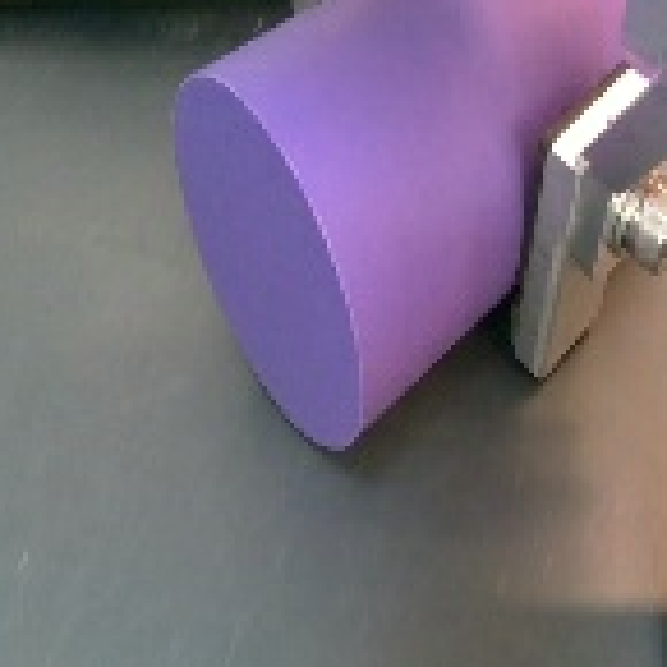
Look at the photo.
(1) Using depth, how far is point [517, 388] from point [135, 664]? Reply in plain English.
Solution: They're about 7.5 centimetres apart.
(2) Let me know the depth of point [135, 48]. Reply in plain English.
Solution: I'd estimate 21.1 centimetres.
(3) does the camera sit more than 22 centimetres from point [135, 664]
(Y/N)
Solution: N
(4) Please tell me the depth of point [425, 259] as seen from the camera. Reply in plain English.
Solution: Roughly 11.5 centimetres from the viewpoint.
(5) How do point [517, 388] and point [158, 650] compare, which is closer to the camera? Reply in plain English.
Solution: point [158, 650]
(6) How far from the camera would you say point [259, 664] is? Reply in plain English.
Solution: I'd say 11.0 centimetres.
(7) Along the viewing direction, how far away is point [650, 388]? Reply in plain English.
Solution: It's roughly 13.2 centimetres from the lens.
(8) Now find how far point [425, 259] is from point [650, 388]. Reply in plain English.
Solution: 5.1 centimetres or so.
